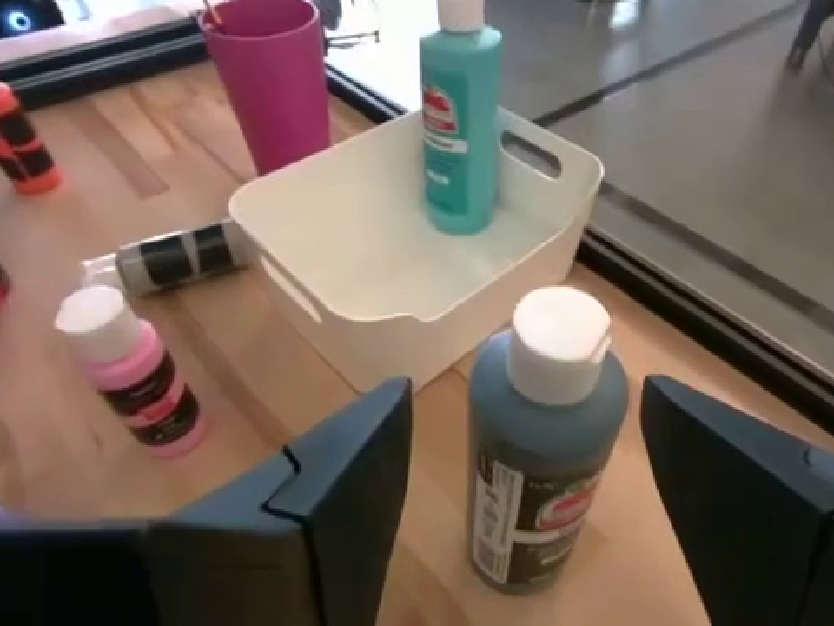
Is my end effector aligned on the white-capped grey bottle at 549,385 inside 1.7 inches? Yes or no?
Yes.

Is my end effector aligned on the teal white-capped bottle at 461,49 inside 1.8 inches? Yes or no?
No.

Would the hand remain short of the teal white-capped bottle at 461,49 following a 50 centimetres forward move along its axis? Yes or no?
No.

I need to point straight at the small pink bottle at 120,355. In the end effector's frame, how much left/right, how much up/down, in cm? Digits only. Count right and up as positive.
(-16.8, -4.9)

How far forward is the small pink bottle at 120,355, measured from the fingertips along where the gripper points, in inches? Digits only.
4.8

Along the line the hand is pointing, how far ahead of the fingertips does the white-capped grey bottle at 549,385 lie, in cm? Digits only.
3.8

